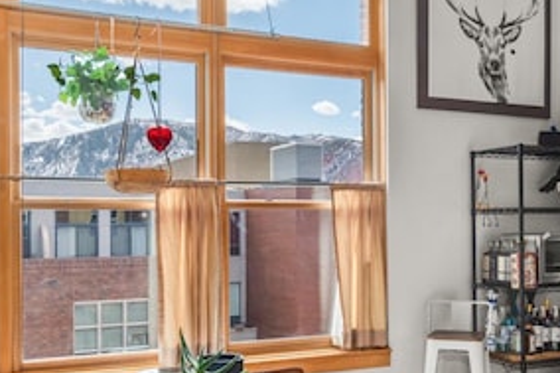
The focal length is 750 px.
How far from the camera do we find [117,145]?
3803 millimetres

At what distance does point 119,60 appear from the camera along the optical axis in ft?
12.3

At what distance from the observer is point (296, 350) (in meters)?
4.09

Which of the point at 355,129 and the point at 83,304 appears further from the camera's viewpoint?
the point at 355,129

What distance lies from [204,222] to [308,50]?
115 cm

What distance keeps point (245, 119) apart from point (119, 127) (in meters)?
0.67

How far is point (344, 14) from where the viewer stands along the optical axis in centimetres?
433

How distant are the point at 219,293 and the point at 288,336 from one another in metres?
0.53

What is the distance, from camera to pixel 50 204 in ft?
11.9

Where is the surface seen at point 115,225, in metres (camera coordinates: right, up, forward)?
(-0.81, -0.20, 3.74)

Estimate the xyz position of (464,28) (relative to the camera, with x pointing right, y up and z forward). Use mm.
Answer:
(1111, 945, 4518)

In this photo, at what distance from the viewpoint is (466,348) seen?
3.93 metres

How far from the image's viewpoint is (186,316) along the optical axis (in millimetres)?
3654

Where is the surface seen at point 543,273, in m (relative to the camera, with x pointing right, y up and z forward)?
(1.47, -0.48, 4.11)

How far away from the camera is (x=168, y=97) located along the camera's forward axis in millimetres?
3877

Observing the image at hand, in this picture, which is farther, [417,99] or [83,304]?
[417,99]

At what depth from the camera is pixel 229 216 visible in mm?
3984

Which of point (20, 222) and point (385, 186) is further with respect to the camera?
point (385, 186)

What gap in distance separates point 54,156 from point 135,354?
104cm

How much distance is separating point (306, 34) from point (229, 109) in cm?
63

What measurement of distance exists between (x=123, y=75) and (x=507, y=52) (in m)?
2.68
